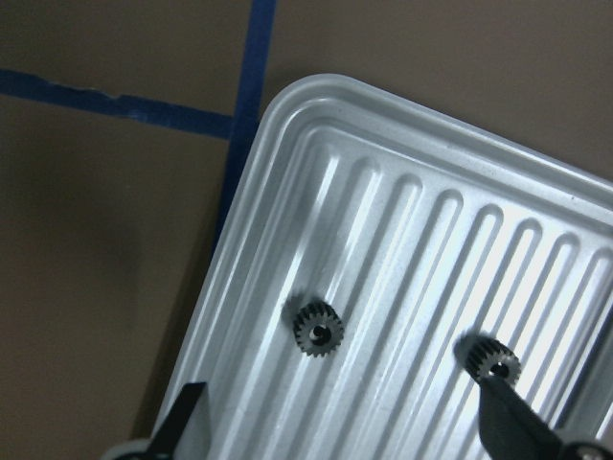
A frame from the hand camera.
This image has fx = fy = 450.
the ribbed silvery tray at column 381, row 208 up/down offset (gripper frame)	2.5 inches up
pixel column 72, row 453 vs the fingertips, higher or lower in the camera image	lower
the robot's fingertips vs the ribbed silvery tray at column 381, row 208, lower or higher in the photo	lower
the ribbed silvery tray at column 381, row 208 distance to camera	7.7 inches
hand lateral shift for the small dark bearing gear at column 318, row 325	0.3 inches left
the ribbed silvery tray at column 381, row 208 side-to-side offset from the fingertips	0.8 inches right
